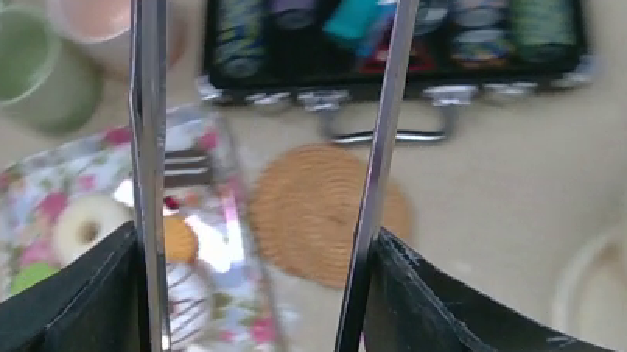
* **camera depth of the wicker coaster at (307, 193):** 480mm
